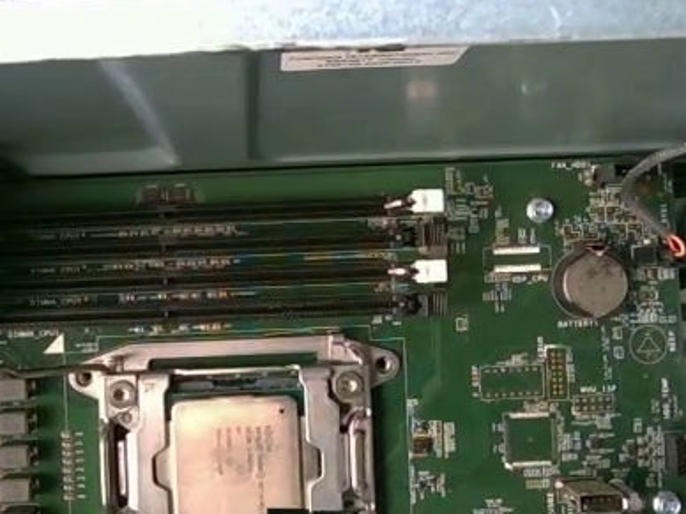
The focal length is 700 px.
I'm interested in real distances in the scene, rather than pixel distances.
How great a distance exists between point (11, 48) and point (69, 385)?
0.16 metres

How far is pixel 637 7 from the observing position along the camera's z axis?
7.8 centimetres

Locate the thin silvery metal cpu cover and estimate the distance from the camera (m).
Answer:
[119, 472], 0.209 m

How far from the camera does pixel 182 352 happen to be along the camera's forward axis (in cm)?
21.4

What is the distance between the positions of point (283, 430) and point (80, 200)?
9.5 cm

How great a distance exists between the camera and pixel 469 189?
22.8 centimetres

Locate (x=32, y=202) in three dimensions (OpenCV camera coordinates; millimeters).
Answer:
(-98, -17, 210)

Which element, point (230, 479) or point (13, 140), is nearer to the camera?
point (13, 140)

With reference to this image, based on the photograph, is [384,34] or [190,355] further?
[190,355]

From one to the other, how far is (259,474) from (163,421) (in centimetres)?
3.3

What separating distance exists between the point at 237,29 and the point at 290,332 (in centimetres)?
15.5

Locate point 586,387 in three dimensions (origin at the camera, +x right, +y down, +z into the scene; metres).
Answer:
(0.076, 0.041, 0.232)

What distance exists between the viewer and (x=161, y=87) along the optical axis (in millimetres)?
120

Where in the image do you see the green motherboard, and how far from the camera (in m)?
(522, 414), 0.229 m

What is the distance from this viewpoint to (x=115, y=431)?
0.21 m

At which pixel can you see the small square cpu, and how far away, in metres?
(239,465), 0.210 metres

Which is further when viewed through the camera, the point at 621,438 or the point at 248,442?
the point at 621,438

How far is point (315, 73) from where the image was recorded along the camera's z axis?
0.12 metres

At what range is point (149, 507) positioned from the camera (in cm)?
20.7

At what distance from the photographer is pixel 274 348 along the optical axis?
21.8 centimetres
